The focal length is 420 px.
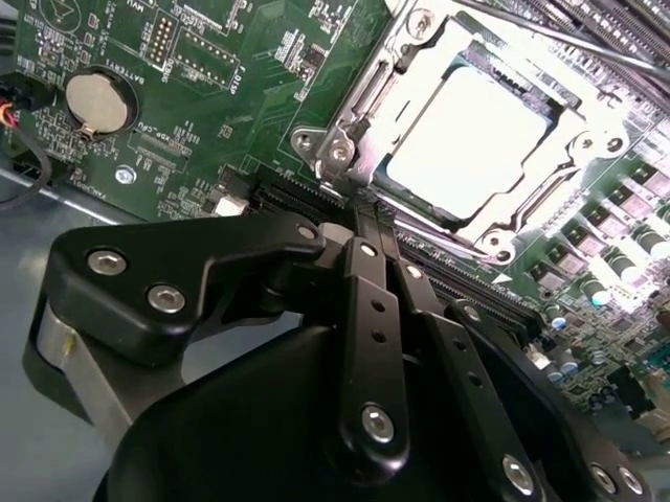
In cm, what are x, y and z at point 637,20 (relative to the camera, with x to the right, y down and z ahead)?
(9.0, -6.8, 12.2)

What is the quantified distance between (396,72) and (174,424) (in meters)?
0.12

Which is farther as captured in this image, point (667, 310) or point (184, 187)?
point (667, 310)

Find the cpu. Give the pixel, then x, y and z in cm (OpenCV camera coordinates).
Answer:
[466, 142], at (4.4, -3.5, 13.8)

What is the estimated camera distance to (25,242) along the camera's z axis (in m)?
0.15

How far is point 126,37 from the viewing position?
0.13 meters

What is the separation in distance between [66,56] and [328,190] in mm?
97

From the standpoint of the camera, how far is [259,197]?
0.14 meters

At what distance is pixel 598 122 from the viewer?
5.48 inches

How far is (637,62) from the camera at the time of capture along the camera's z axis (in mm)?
129

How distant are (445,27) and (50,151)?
14.5cm

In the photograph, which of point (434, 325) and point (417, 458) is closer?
point (417, 458)

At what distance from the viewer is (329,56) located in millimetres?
132

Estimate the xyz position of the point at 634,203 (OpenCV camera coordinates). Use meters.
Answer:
(0.110, -0.017, 0.149)

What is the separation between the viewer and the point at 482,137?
0.14 metres

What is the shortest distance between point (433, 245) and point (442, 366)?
0.296 ft

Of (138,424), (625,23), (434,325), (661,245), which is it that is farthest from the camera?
(661,245)

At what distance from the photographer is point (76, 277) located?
6.7 cm
